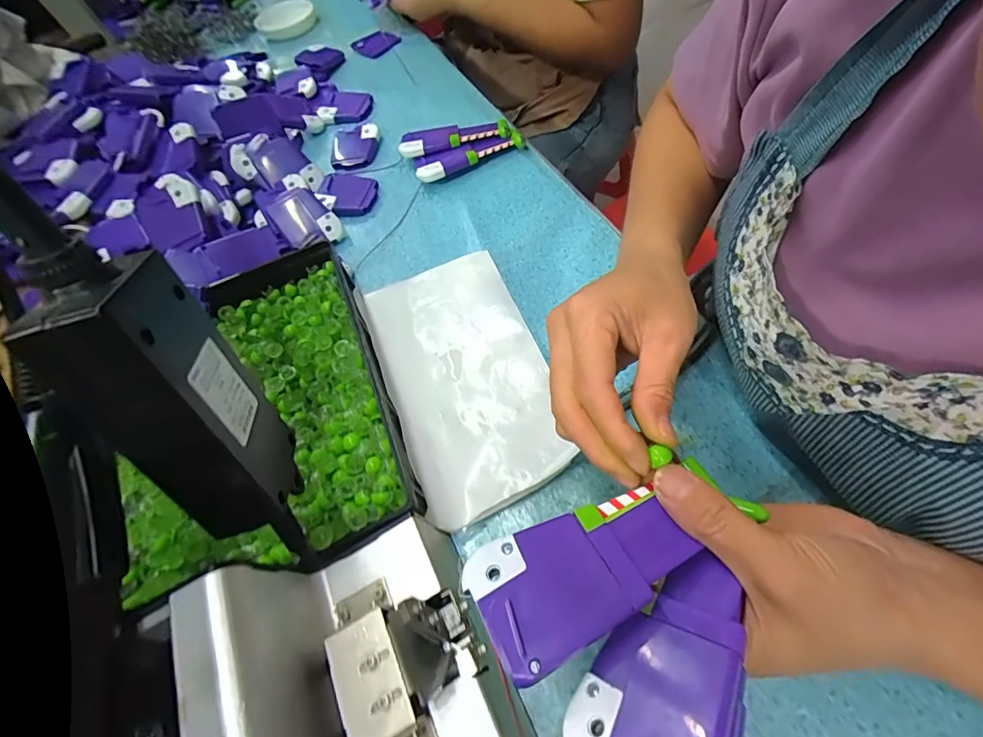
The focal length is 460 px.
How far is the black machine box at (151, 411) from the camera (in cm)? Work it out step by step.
Endpoints: (70, 286), (270, 520)
Actual span ≈ 12.3 cm
Apparent span = √((270 - 70)² + (520 - 286)²) = 308 px
Depth = focal length · actual span / apparent span = 460 · 12.3 / 308 = 18.4 cm
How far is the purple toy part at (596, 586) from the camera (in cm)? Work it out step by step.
Endpoints: (486, 631), (665, 509)
Actual span ≈ 9.2 cm
Apparent span = √((665 - 486)² + (631 - 509)²) = 217 px
Depth = focal length · actual span / apparent span = 460 · 9.2 / 217 = 19.5 cm
